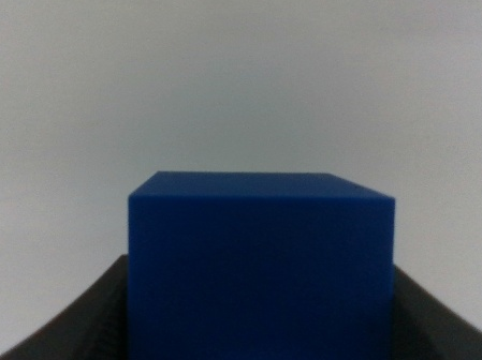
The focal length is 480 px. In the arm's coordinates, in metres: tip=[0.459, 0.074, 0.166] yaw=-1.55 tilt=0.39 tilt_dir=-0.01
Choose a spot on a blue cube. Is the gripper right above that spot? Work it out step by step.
Blue cube: pixel (262, 264)
Spot straight below the gripper: (250, 295)
Offset right in the image ≈ 0.002 m
Offset up in the image ≈ 0.008 m
Image right, in the arm's axes = (cos(yaw), sin(yaw)) = (cos(-1.55), sin(-1.55)) = (0.021, -1.000)
Image up, in the arm's axes = (-sin(yaw), cos(yaw)) = (1.000, 0.021)
Move = offset right · image right + offset up · image up = 0.002 · (0.021, -1.000) + 0.008 · (1.000, 0.021) = (0.008, -0.002) m
New position = tip + move = (0.459, 0.074) + (0.008, -0.002) = (0.467, 0.072) m
Distance to move = √(0.008² + (-0.002)²) = 0.008 m
Lined up (within 0.02 m)? 0.008 < 0.02, so yes
